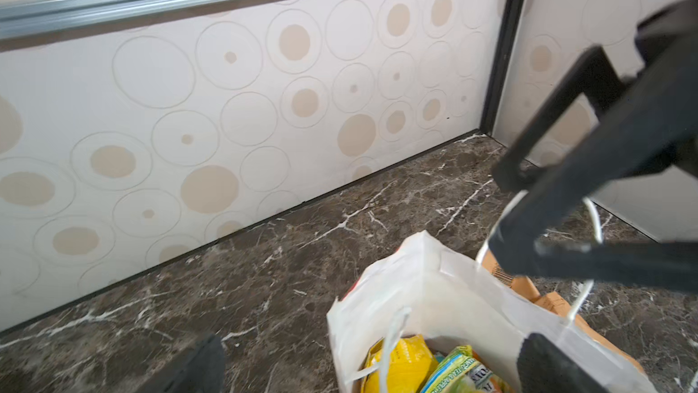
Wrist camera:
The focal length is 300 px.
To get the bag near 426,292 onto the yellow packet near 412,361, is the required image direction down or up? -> down
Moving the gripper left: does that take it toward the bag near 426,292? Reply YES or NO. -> NO
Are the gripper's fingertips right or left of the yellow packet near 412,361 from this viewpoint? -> left
